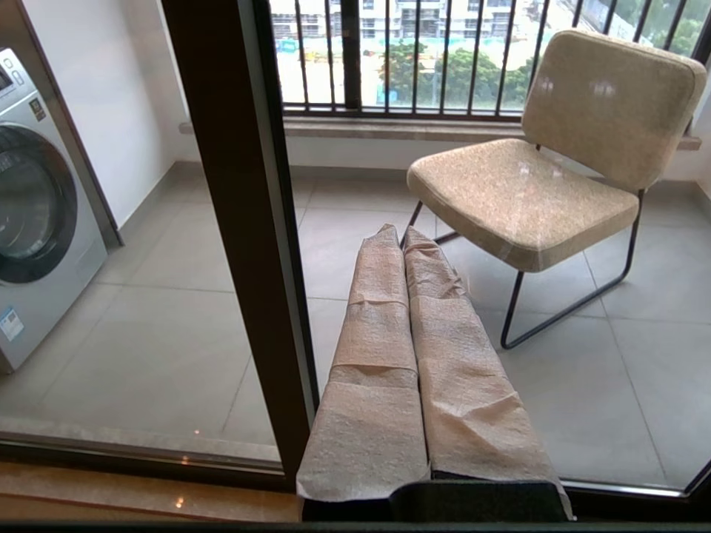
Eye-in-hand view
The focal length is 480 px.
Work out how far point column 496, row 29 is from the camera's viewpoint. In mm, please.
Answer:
Around 1612 mm.
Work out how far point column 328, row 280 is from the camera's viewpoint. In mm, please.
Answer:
Around 1570 mm.
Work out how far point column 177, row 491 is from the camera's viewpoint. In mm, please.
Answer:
Around 1106 mm.
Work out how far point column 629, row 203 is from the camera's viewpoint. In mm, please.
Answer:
Around 1281 mm.
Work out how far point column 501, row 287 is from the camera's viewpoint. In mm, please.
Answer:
Around 1473 mm.
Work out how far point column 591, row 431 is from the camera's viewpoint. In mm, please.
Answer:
Around 1163 mm.
